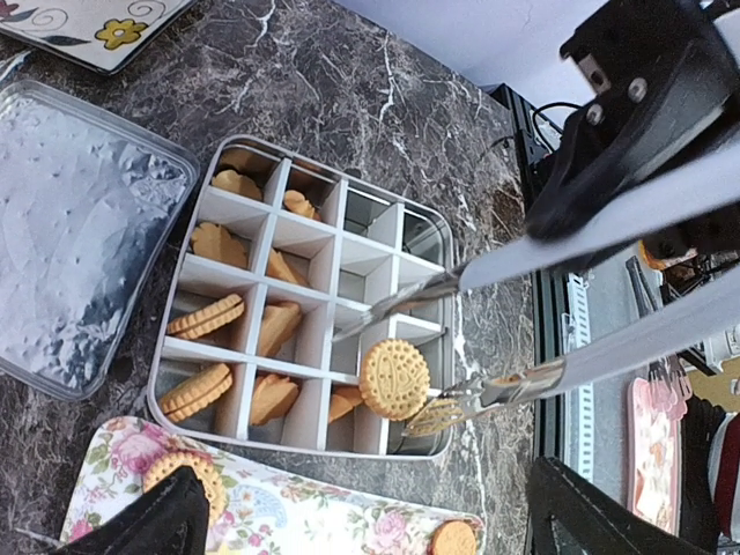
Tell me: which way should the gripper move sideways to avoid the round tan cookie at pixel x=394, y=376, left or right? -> left
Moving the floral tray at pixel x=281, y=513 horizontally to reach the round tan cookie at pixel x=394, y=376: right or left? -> right
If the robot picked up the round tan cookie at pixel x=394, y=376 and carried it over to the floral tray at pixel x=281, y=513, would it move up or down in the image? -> down
